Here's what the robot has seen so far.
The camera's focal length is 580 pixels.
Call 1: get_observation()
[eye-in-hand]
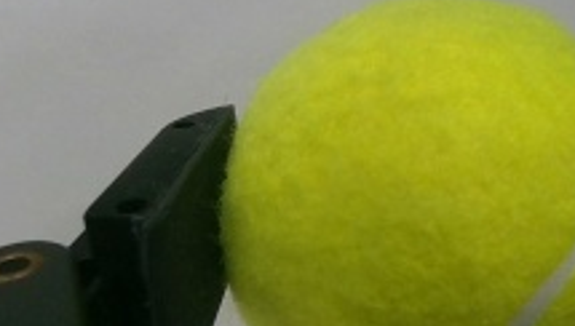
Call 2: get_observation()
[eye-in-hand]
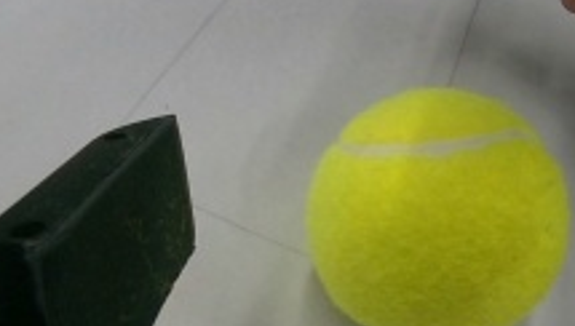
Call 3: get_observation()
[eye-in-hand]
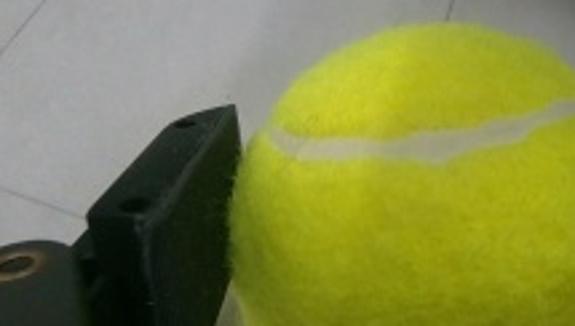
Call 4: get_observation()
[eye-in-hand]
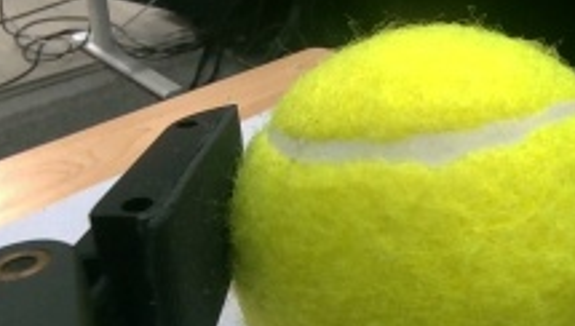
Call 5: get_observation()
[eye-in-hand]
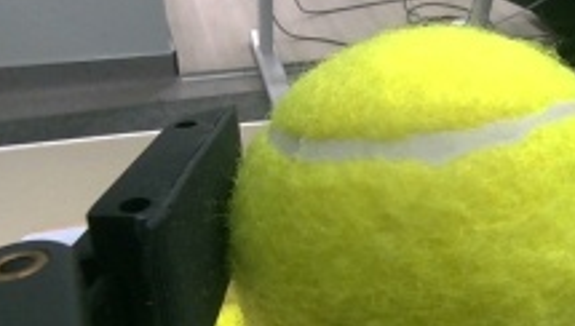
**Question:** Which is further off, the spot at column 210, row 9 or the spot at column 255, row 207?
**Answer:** the spot at column 210, row 9

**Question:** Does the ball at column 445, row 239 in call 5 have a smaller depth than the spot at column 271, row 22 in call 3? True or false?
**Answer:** true

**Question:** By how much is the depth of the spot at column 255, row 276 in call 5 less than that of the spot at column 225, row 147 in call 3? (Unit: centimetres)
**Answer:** 2 cm

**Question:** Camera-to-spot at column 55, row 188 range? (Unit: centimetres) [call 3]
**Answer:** approximately 13 cm

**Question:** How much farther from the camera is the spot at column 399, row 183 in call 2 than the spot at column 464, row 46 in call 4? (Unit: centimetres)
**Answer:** 5 cm

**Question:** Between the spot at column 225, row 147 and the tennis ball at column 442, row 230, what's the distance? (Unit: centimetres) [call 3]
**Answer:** approximately 5 cm

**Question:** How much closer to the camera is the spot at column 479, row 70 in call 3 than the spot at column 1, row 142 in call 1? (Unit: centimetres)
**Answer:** 10 cm

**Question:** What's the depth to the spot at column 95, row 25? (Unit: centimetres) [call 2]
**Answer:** approximately 22 cm

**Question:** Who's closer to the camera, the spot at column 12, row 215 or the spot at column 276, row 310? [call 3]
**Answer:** the spot at column 276, row 310

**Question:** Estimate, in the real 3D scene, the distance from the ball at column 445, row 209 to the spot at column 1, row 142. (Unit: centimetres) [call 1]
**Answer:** approximately 14 cm

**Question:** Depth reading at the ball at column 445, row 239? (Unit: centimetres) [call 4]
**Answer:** approximately 5 cm

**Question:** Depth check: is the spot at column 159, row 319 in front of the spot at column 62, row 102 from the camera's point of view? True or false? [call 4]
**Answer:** true

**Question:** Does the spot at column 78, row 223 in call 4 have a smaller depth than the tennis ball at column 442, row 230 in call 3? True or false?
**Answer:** false

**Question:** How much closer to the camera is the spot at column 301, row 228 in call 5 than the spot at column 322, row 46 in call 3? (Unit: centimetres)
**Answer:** 9 cm

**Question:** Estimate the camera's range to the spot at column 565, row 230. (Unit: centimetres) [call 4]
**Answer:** approximately 5 cm

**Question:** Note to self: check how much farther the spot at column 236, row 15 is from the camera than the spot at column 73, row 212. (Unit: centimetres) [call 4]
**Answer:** approximately 151 cm

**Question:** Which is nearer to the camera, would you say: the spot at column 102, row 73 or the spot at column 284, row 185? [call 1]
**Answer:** the spot at column 284, row 185

